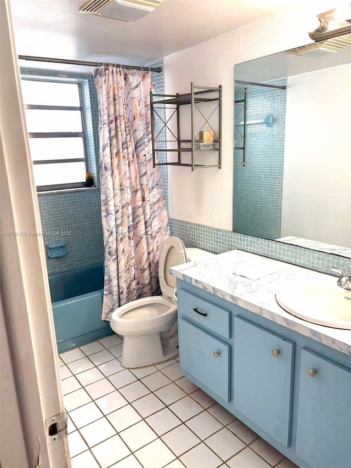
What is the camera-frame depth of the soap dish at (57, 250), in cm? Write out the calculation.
Opposite edges: (46, 249), (66, 249)
Physical size across the view ≈ 20.2 cm
Size in the image = 66 - 46 = 20 px
Focal length ≈ 360 px
Depth = focal length · physical size / size in the image = 360 · 20.2 / 20 = 363.6 cm
